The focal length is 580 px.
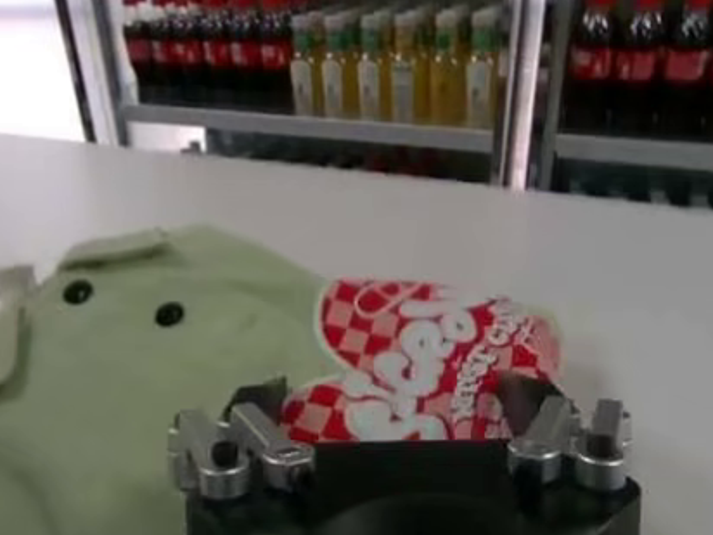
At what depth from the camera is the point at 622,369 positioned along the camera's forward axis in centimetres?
28.9

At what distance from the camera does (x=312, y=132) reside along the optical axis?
1192mm

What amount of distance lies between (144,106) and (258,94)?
296 millimetres

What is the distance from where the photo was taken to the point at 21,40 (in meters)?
2.350

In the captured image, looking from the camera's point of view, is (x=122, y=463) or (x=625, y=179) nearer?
(x=122, y=463)

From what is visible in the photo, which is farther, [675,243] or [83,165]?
[83,165]

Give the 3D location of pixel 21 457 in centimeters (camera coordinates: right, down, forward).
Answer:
(-13.4, 7.6, 23.5)

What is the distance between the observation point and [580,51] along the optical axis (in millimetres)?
940

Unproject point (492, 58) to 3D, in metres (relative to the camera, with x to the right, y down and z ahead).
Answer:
(0.245, -0.376, 1.018)

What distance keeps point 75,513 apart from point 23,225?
1.205 ft

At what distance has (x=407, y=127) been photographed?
1095mm

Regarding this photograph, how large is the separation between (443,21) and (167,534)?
1.012 m

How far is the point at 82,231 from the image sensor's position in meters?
0.485

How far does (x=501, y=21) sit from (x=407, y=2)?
0.387 meters

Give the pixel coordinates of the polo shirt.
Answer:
(82, 392)

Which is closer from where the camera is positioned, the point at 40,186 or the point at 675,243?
the point at 675,243

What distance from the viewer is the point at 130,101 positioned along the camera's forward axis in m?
1.389

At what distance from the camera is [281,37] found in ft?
3.838
